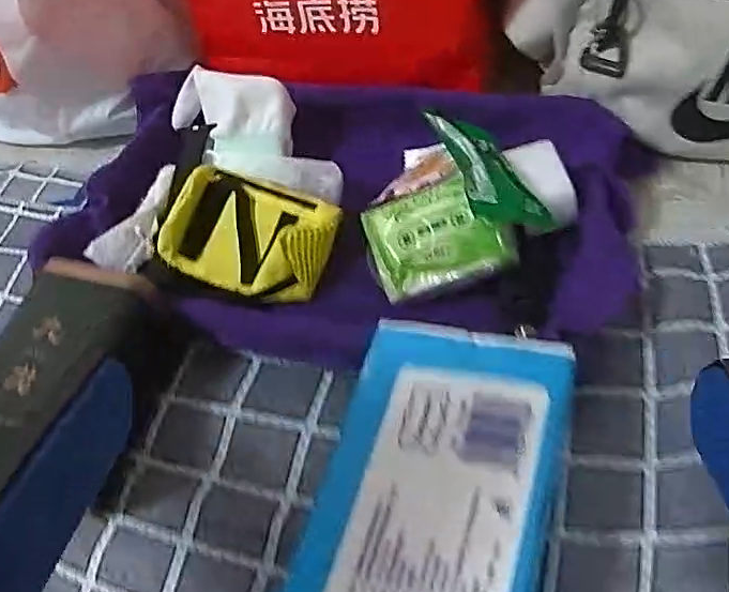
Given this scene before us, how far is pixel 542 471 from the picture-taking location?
0.24m

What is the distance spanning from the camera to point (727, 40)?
33.8cm

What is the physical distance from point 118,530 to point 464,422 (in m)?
0.19

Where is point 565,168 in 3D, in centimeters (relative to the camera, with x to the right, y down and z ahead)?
(12.2, -7.5, 38.0)

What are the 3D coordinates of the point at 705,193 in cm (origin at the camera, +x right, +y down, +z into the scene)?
(22.8, -6.2, 39.5)

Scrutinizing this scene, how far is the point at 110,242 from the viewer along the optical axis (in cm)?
41.6

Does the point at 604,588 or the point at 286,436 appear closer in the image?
the point at 604,588

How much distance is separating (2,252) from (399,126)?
0.32 meters

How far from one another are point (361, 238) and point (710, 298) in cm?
21.4

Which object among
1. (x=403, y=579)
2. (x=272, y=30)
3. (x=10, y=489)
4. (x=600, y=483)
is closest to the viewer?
(x=10, y=489)

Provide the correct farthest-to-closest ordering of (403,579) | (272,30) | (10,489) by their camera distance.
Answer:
(272,30)
(403,579)
(10,489)

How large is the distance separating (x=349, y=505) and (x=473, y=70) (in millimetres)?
317

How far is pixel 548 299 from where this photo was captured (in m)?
0.35

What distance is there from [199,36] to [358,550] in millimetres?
411

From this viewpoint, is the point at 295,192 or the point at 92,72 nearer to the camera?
the point at 295,192

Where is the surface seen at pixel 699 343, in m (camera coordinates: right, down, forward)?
(0.176, 0.031, 0.319)

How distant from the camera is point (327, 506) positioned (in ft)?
0.83

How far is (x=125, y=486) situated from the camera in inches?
12.94

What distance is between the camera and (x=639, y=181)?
41.1cm

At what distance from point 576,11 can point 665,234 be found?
0.528 ft

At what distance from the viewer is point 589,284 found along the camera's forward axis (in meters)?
0.32

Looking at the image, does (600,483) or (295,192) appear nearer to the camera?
(600,483)

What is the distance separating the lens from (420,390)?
0.28 metres
